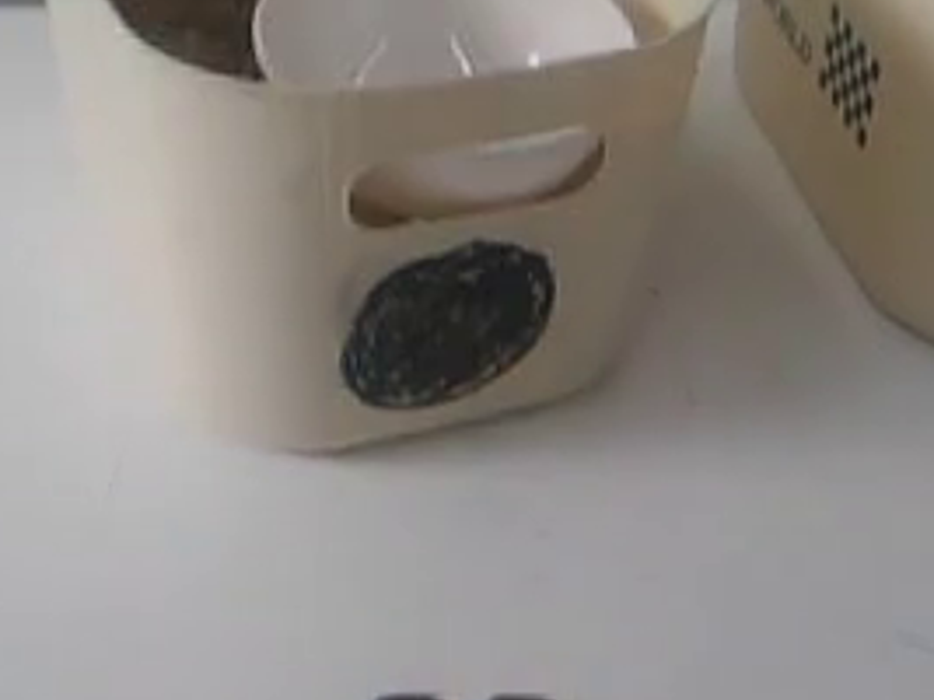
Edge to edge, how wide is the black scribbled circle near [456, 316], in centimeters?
6.8 cm

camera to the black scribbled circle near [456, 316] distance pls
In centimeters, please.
51.2 cm

